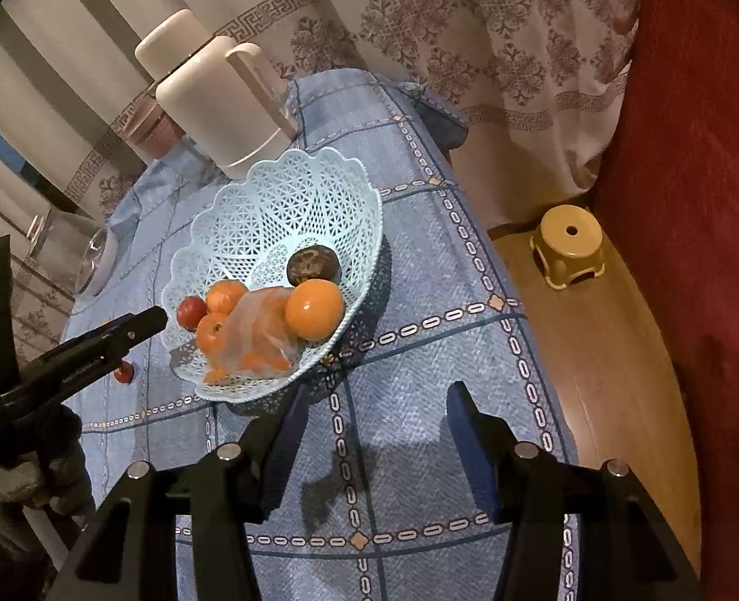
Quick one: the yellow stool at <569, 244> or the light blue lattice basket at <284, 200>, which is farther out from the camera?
The farther one is the yellow stool.
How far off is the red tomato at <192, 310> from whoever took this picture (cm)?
24.6 cm or so.
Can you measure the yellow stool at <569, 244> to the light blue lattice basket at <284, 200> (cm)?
Looks like 79.5 cm.
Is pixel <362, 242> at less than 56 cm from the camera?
yep
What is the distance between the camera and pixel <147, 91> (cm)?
Looks like 27.8 cm.
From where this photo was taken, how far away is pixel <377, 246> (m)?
I'd say 0.182 m.
